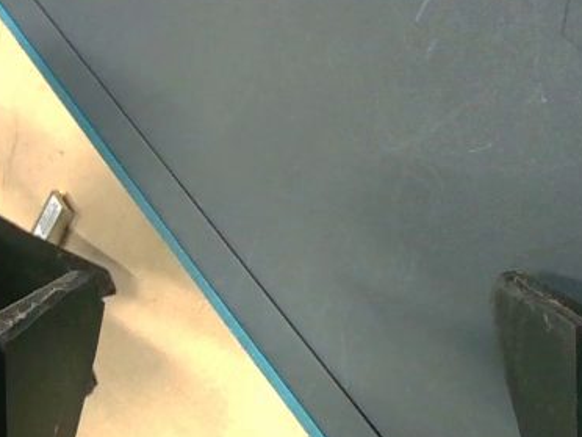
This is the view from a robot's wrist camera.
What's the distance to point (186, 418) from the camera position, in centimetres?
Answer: I'd say 29.5 centimetres.
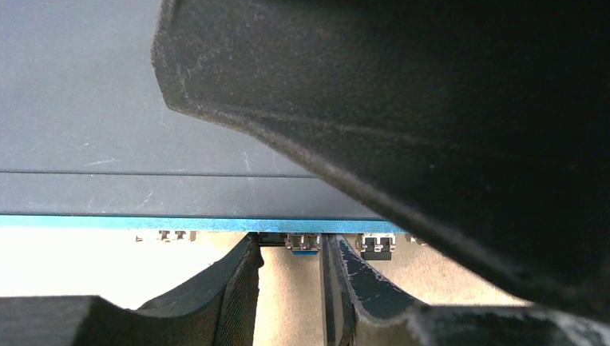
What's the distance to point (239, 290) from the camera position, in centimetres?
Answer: I'd say 9.7 centimetres.
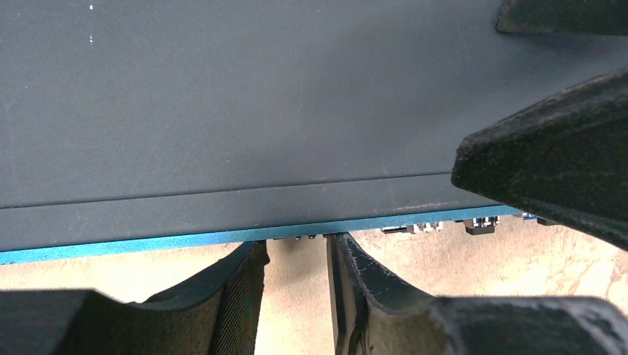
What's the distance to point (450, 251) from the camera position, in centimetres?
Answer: I'd say 18.4 centimetres.
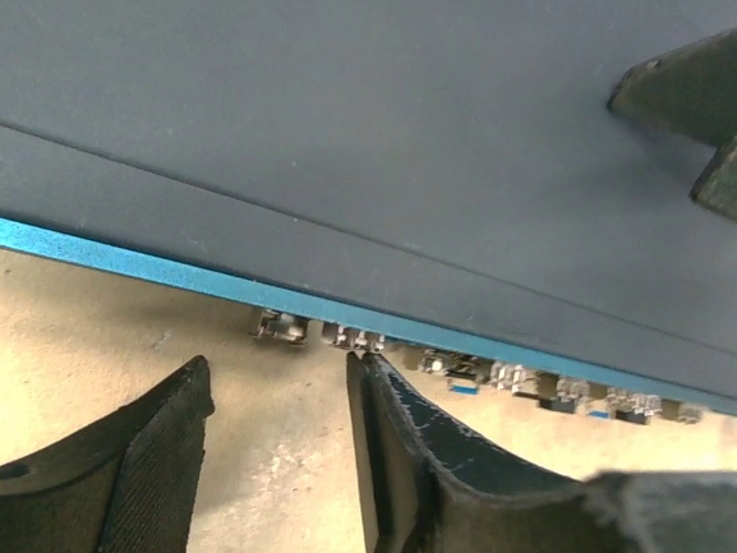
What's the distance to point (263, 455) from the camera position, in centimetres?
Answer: I'd say 15.8 centimetres.
